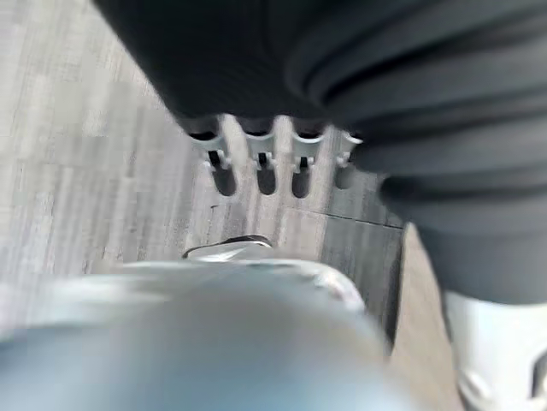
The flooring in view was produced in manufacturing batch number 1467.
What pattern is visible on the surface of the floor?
Streaked, wood-like grain
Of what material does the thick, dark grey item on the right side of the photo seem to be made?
It seems to be made of rubber or a flexible plastic.
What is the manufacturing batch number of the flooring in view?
The manufacturing batch number of the flooring is 1467.
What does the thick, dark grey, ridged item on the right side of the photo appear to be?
It appears to be a corrugated hose or protective sleeve.
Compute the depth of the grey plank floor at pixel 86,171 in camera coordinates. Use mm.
519 mm.
